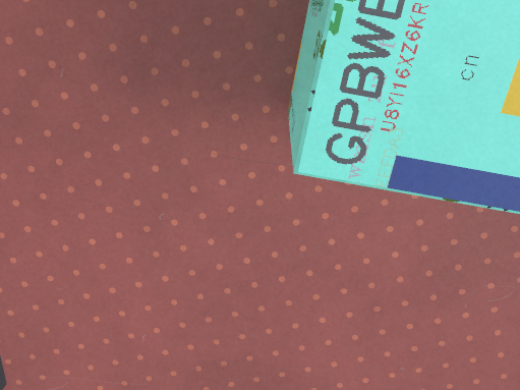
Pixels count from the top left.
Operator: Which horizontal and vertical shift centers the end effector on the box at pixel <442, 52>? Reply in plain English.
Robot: Correction is 3.4 centimeters right and 5.1 centimeters up.
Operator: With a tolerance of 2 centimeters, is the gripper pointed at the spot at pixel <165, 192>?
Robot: No.
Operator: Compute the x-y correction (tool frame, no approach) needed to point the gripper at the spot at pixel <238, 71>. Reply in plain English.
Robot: Adjust 1.0 centimeters left and 3.6 centimeters up.
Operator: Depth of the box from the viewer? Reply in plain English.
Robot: I'd estimate 9.3 centimeters.
